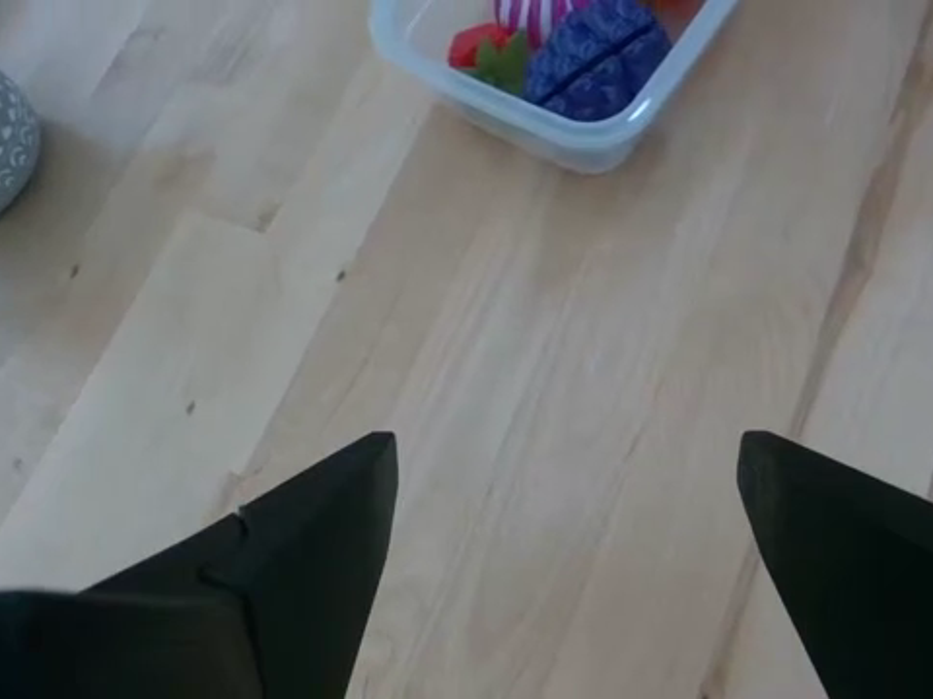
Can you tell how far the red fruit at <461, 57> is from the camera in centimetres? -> 25 cm
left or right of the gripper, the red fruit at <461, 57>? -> left
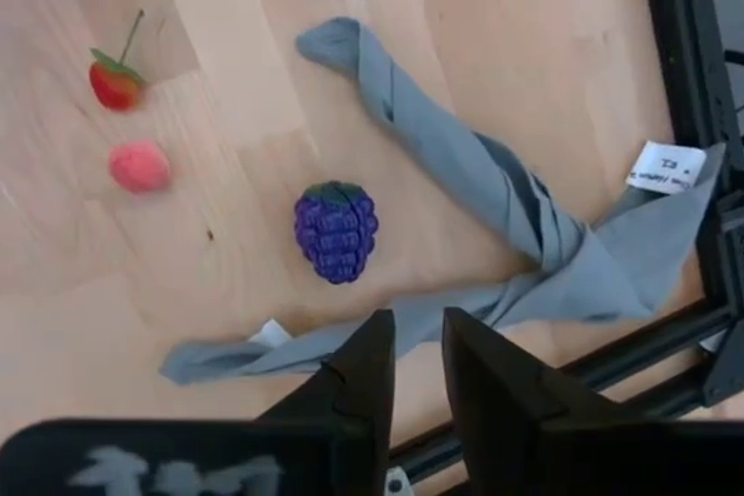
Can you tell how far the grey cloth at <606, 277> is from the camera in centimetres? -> 28 cm
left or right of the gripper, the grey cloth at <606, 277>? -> right
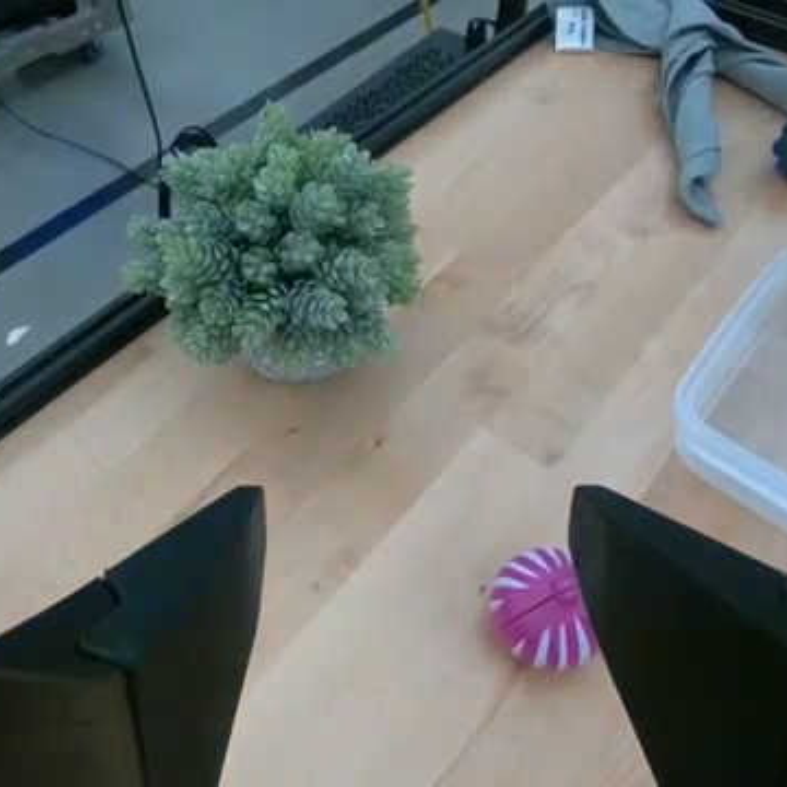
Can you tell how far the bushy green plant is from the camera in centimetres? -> 34 cm
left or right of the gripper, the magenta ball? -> right
